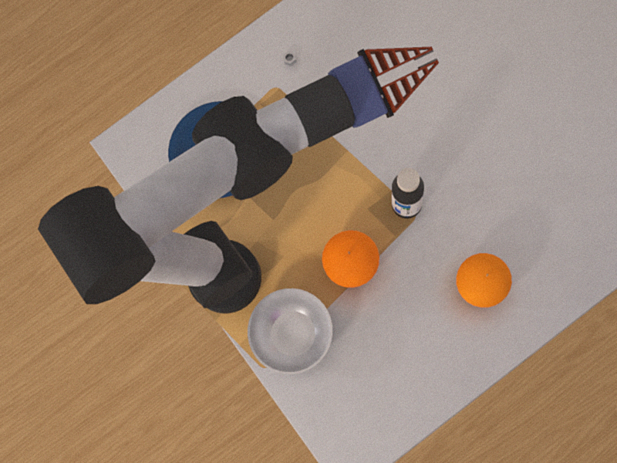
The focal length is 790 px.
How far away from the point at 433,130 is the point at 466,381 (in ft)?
1.25

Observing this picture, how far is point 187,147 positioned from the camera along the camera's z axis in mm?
1244

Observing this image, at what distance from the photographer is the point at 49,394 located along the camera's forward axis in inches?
83.97

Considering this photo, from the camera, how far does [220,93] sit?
126.8 centimetres

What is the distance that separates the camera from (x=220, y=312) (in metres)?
1.18

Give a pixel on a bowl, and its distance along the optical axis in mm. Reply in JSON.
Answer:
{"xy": [290, 331], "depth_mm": 1165}

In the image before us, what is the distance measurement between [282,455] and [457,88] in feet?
3.84

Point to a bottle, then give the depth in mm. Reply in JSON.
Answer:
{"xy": [407, 194], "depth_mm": 1083}

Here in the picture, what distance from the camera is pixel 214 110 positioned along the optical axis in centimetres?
88.9

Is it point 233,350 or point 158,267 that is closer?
point 158,267

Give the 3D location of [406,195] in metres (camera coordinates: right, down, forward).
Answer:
(0.134, -0.049, 1.087)

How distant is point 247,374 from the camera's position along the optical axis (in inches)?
82.27

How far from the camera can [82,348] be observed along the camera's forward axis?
2.15 m

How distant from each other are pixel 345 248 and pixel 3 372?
141.9 centimetres

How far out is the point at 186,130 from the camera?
1.25m

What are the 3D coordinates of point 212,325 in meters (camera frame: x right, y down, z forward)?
(-0.258, 0.252, 2.130)

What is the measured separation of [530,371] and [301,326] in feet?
3.44

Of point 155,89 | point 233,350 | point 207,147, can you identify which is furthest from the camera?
point 155,89

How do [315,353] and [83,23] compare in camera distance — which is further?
[83,23]
